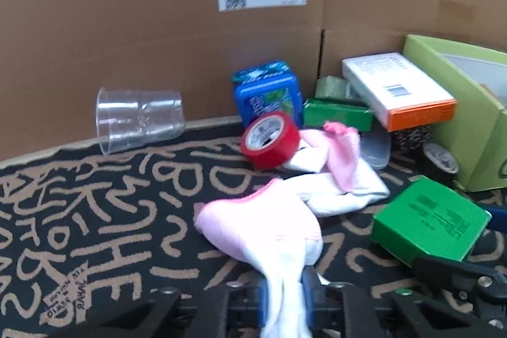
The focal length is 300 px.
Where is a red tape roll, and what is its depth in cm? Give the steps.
Pixel: (270, 140)
Edges: (246, 157), (295, 124)
Size in the image = √((295 − 246)² + (157 − 124)²) = 59 px
Physical size ≈ 4.5 cm
Distance from the camera = focal length × physical size ÷ size in the image = 300 × 4.5 ÷ 59 = 22.9 cm
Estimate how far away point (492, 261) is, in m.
0.179
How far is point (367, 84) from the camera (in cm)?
23.1
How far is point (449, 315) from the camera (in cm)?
7.2
